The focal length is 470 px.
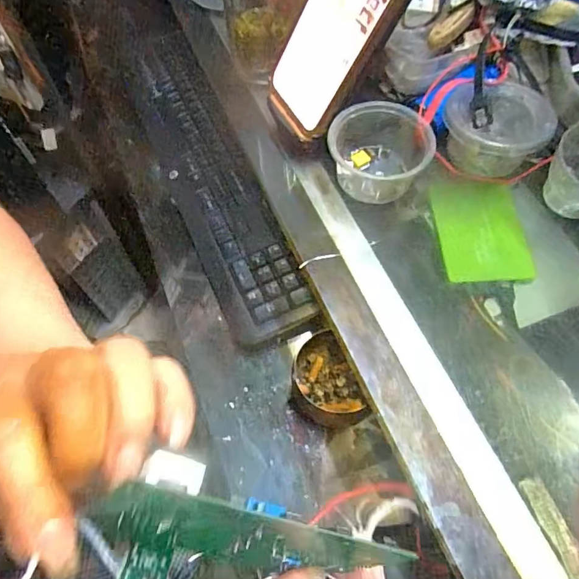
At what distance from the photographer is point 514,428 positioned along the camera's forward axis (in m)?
0.297

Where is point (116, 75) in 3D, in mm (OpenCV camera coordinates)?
(-240, -295, 652)

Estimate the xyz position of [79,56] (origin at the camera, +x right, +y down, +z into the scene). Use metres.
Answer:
(-0.288, -0.318, 0.644)

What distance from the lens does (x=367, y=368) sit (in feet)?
1.044

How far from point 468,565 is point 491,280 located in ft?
0.681

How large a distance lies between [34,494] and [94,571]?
0.199m

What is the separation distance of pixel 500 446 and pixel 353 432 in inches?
5.74

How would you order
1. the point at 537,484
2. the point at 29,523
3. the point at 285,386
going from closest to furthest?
1. the point at 29,523
2. the point at 537,484
3. the point at 285,386

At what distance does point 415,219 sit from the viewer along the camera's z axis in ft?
1.353

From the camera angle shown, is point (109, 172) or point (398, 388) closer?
point (398, 388)

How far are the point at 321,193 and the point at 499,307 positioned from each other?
6.58 inches

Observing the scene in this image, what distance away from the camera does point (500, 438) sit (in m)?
0.293

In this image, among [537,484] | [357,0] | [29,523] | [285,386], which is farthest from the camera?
[285,386]

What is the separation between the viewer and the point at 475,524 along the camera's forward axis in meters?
0.271

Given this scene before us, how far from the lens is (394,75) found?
41.8 cm

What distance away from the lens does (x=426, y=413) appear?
302mm

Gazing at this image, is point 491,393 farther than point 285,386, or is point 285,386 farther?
point 285,386

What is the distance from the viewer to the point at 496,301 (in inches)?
14.63

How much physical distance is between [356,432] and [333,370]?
0.189ft

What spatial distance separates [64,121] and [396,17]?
0.600 metres

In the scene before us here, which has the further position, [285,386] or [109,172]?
[109,172]

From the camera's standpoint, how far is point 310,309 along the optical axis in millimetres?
449

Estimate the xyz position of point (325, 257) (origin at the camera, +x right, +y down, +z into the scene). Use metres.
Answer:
(0.026, -0.023, 0.352)
